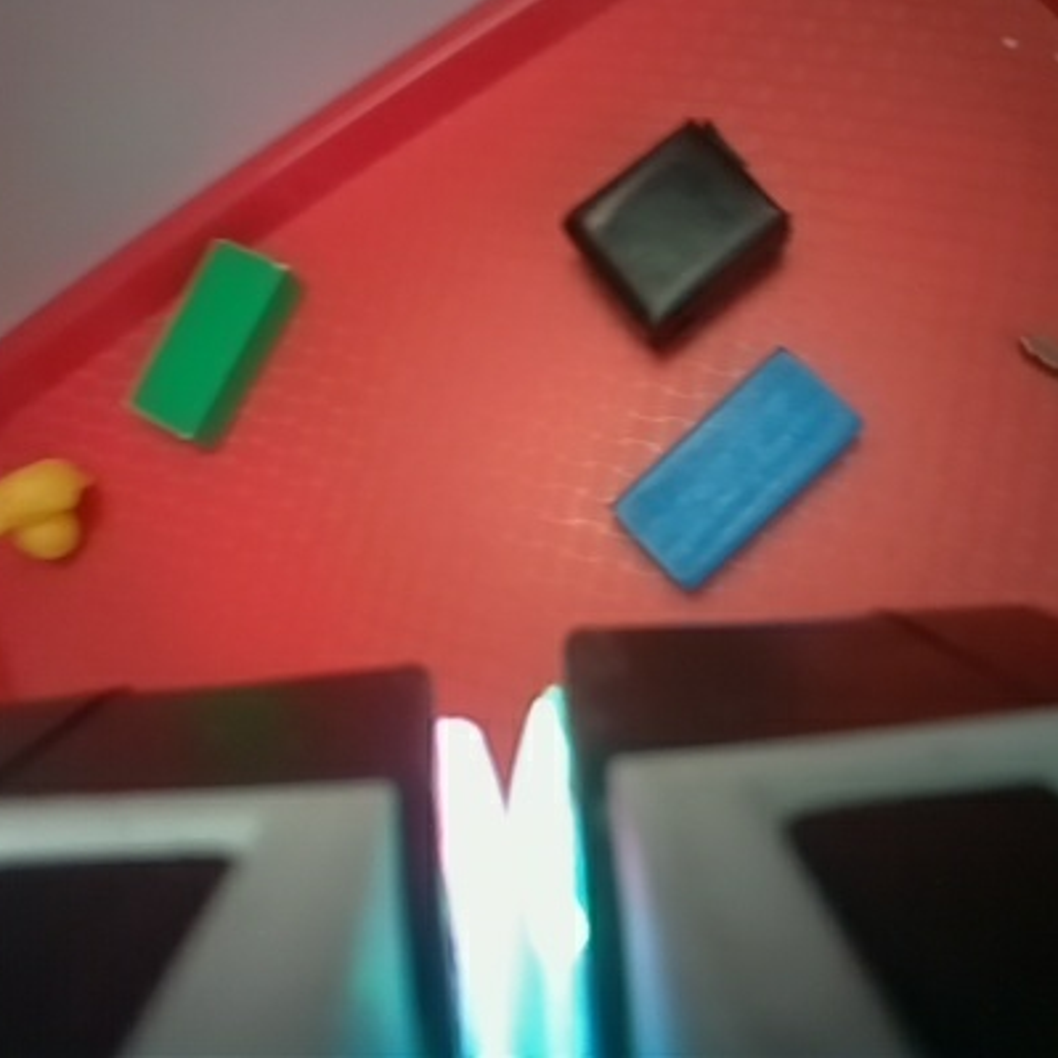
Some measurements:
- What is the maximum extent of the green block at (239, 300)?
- 5.9cm
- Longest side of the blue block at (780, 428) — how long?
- 6.2cm
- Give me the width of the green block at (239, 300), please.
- 3.0cm
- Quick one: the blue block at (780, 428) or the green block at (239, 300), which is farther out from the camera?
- the green block
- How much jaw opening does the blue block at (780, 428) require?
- 2.9cm
